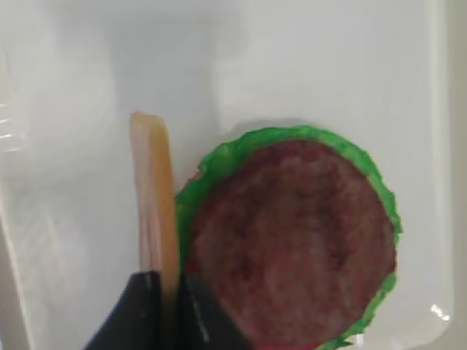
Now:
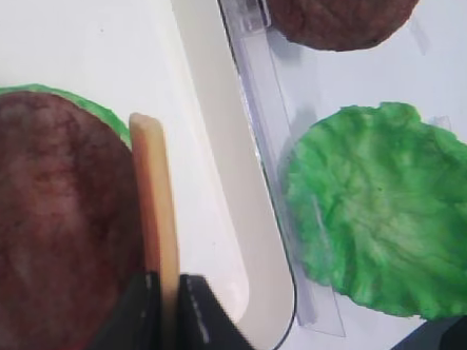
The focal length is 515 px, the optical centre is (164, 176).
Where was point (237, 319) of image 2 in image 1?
[431, 337]
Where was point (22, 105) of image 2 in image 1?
[299, 158]
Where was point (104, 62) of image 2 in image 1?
[364, 95]
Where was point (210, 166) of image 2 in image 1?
[442, 198]
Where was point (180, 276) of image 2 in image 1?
on the gripper
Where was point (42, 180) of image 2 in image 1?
[300, 218]
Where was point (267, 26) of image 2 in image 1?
out of view
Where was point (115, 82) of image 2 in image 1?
[369, 114]
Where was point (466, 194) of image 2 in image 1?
out of view
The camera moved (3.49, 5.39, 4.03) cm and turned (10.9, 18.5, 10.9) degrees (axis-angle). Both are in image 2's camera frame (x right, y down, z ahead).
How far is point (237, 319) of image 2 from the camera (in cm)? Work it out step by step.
Match in image 1: (431, 337)
Lens distortion: small
Without the rotation = (431, 337) rotated by (-10.9, -18.5, -10.9) degrees = (288, 389)
Parallax in y = 389 − 319 = 70 px
Pixels from centre = 389 − 176 = 213 px
Depth = (focal length × move down − pixels from centre × move ahead) / parallax = (515 × 5.39 − 213 × 4.03) / 70 = (2775.85 − 858.39) / 70 = 1917.46 / 70 = 27.4 cm
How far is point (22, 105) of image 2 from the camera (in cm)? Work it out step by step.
Match in image 1: (299, 158)
Lens distortion: small
Without the rotation = (299, 158) rotated by (-10.9, -18.5, -10.9) degrees = (134, 247)
Parallax in y = 247 − 105 = 142 px
Pixels from centre = 247 − 176 = 71 px
Depth = (focal length × move down − pixels from centre × move ahead) / parallax = (515 × 5.39 − 71 × 4.03) / 142 = (2775.85 − 286.13) / 142 = 2489.72 / 142 = 17.5 cm
